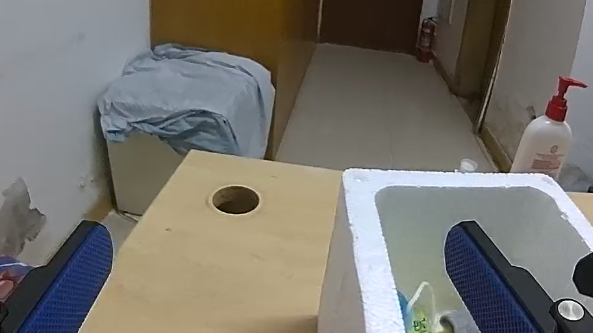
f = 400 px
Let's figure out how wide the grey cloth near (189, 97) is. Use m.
Around 0.66 metres
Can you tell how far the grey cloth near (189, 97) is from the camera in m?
Around 1.37 metres
